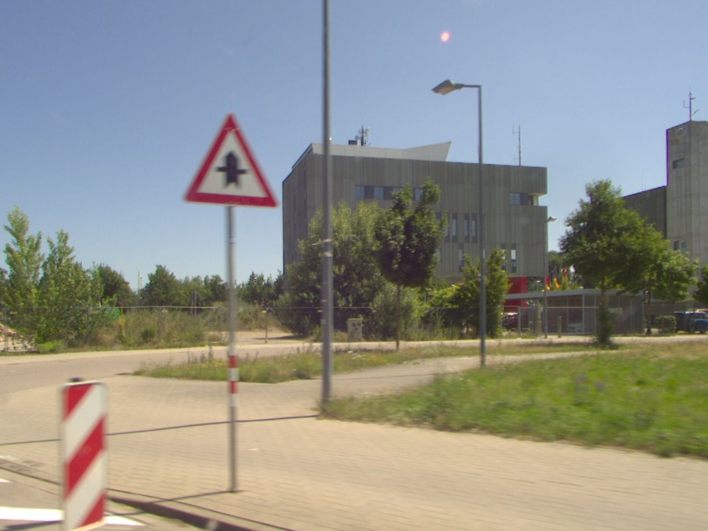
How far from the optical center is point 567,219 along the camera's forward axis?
2861cm

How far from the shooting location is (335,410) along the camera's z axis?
26.9 feet

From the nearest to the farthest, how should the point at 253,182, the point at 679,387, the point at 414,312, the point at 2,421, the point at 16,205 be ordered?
the point at 253,182 < the point at 2,421 < the point at 679,387 < the point at 16,205 < the point at 414,312

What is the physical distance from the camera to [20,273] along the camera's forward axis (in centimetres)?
2588

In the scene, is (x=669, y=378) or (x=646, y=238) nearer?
(x=669, y=378)

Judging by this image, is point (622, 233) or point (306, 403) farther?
point (622, 233)

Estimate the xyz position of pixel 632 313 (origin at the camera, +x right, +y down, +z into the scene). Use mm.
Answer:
(21381, 3651, 48131)

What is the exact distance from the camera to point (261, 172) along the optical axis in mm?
4936

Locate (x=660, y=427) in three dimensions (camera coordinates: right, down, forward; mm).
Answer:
(3336, 1717, 6749)

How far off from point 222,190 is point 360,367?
12819mm

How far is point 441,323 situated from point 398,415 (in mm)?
30428

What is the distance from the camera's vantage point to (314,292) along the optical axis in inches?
1520

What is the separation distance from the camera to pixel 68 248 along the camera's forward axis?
1081 inches

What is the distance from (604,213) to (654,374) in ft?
51.6

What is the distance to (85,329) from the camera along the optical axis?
27.3 metres

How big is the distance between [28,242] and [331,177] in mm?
23374

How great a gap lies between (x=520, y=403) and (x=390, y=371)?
8.03 metres

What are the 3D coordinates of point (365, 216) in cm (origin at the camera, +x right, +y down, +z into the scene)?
(74, -320, 4164)

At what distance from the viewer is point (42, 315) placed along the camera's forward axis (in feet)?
86.4

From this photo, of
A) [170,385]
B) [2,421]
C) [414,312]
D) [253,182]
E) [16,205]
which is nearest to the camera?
[253,182]

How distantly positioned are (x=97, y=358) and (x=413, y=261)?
12.9 meters

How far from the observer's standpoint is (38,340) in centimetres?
2607

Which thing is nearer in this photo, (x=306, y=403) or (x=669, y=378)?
(x=306, y=403)
